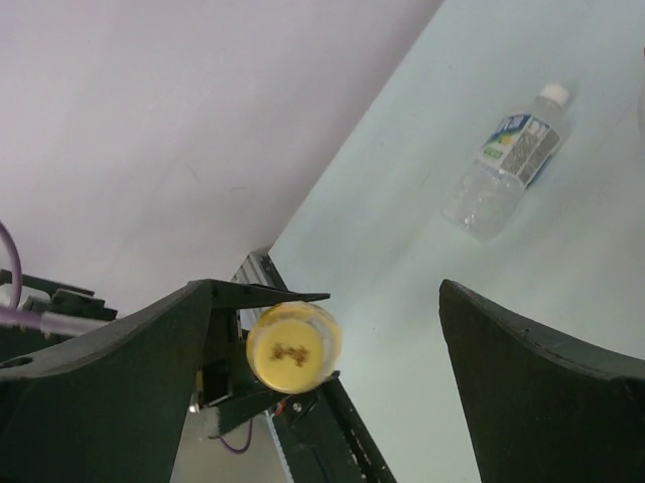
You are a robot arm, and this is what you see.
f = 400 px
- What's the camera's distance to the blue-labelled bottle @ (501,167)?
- 45.3 cm.
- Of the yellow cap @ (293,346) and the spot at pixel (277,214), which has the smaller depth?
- The yellow cap @ (293,346).
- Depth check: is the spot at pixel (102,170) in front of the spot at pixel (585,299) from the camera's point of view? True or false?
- False.
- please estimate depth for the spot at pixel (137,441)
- 9.3 cm.
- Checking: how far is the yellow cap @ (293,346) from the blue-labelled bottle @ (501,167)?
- 37.9 cm.
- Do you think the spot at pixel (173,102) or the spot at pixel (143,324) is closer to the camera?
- The spot at pixel (143,324).
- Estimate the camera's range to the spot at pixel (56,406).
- 6.6 cm.
